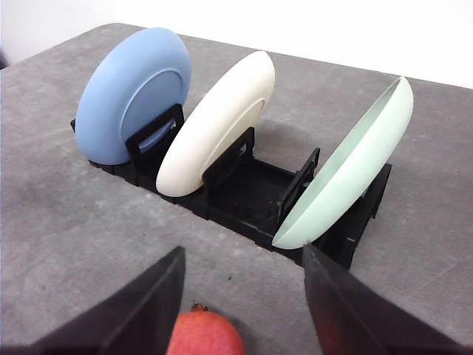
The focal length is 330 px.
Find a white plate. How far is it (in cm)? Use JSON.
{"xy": [215, 134], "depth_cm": 32.4}
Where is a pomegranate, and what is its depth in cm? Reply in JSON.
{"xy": [204, 333], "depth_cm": 25.5}
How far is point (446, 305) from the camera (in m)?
0.332
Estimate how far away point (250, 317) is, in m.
0.334
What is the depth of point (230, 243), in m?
0.399
